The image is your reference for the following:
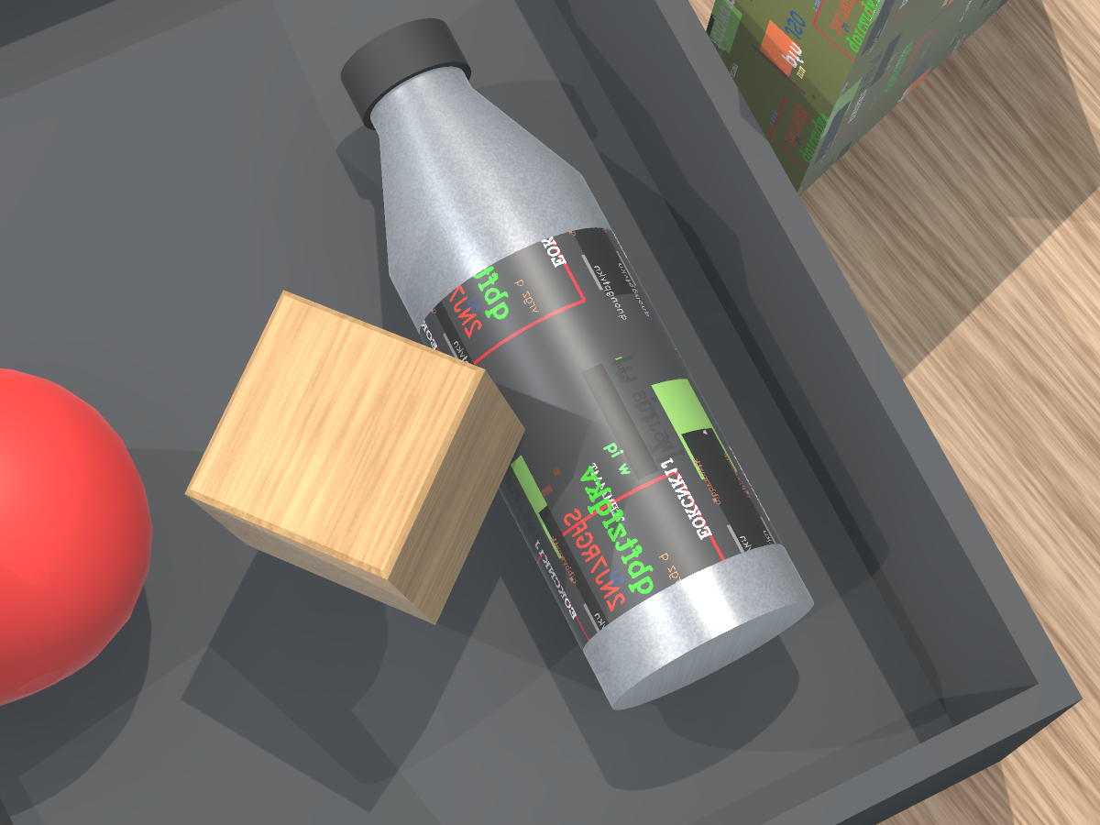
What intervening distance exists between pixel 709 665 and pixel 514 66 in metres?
0.169

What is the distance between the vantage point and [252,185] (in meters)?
0.677

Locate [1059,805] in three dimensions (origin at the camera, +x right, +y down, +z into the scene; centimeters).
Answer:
(12.4, 9.6, 64.7)

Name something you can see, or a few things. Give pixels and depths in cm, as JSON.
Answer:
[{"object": "cube", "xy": [358, 456], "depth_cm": 56.7}]

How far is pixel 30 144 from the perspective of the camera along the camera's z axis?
26.59 inches

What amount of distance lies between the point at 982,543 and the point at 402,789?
151mm

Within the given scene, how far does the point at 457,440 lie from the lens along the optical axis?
57.0cm

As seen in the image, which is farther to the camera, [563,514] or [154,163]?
[154,163]

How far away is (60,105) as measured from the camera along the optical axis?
679 millimetres

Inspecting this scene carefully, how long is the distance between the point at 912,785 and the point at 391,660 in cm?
13.9

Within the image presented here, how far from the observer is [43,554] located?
1.867 feet

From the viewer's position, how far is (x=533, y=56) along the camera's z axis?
0.694m

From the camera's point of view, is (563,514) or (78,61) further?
(78,61)

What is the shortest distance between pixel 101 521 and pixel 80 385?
0.085 metres

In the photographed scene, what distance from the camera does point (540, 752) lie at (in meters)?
0.638

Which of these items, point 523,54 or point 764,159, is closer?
point 764,159

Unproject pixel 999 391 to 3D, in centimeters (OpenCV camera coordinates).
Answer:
(11.5, -0.5, 67.9)

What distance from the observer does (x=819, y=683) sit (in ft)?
2.127
